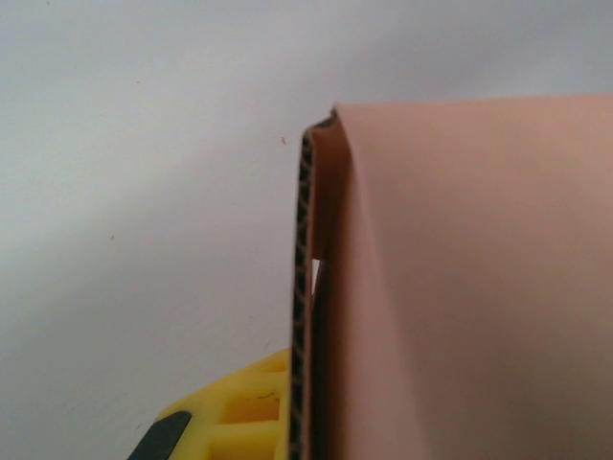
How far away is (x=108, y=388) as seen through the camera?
125mm

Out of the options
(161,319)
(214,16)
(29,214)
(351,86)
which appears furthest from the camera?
(214,16)

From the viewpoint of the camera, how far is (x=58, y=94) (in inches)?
8.43

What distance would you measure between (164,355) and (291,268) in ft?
0.19

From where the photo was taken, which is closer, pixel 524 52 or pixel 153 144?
pixel 153 144

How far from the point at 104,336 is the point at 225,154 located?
10.1cm

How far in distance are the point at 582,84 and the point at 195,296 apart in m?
0.27

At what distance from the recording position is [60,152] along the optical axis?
18.7 centimetres

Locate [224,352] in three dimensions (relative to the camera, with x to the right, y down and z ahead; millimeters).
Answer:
(-28, 43, 134)

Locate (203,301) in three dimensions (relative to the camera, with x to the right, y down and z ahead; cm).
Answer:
(-3.9, 2.7, 14.5)

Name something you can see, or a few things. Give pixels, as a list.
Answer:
- cardboard wall [460,287]

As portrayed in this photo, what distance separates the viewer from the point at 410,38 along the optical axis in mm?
268

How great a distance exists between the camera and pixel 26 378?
12.6 centimetres

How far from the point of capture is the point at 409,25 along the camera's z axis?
0.915 feet

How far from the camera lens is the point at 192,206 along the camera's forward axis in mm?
171

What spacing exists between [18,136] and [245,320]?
6.27 inches

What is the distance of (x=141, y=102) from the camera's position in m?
0.21

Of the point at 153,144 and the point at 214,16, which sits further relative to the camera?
the point at 214,16
